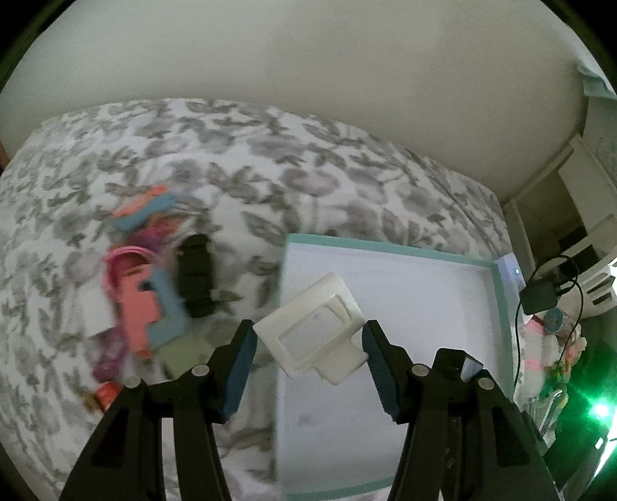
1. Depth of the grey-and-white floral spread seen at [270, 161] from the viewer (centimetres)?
roughly 27.9cm
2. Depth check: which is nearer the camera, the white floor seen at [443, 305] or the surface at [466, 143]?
the white floor seen at [443, 305]
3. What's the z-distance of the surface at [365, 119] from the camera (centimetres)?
roughly 36.9cm
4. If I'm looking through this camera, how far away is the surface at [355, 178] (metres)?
roughly 0.296m
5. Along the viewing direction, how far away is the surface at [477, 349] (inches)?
roughly 9.2in
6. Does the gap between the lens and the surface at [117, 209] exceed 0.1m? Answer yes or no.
yes
